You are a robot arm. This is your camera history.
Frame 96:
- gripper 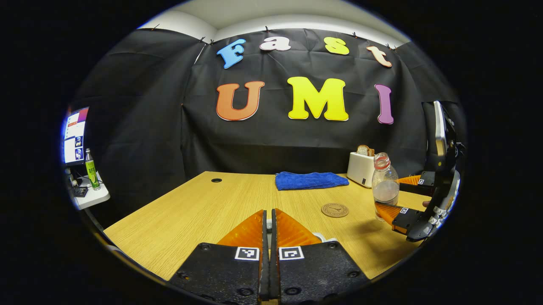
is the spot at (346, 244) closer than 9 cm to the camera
No.
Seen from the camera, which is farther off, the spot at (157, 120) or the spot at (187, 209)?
I'd go with the spot at (157, 120).
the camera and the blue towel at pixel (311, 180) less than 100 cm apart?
Yes.
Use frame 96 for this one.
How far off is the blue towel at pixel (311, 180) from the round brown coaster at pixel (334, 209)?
It's about 23.3 cm.
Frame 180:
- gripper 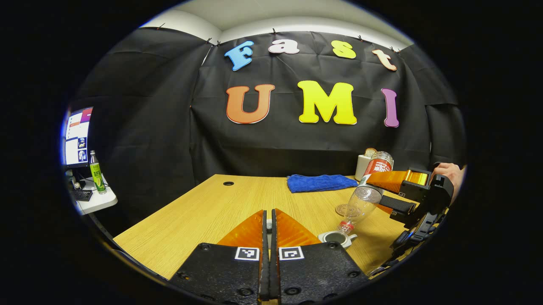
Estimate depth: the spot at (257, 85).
Around 75.6 cm.
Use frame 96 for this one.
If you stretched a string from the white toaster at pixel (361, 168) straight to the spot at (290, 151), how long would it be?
38.2 cm or so.
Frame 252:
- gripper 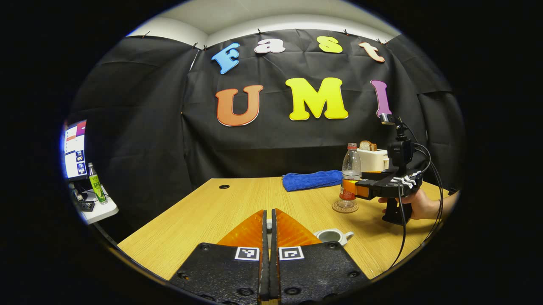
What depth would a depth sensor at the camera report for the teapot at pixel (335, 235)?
About 18.5 cm.
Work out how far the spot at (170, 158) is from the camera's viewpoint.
Looks like 66.5 cm.
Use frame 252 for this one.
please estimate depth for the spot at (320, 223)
Around 29.7 cm.
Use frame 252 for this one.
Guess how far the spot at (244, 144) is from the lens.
Somewhere near 75.9 cm.
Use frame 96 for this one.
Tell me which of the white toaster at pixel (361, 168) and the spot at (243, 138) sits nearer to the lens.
The white toaster at pixel (361, 168), by the look of it.
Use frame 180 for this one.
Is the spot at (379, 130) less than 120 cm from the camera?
Yes.
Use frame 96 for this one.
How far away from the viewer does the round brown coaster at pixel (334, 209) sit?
Approximately 35.6 cm.
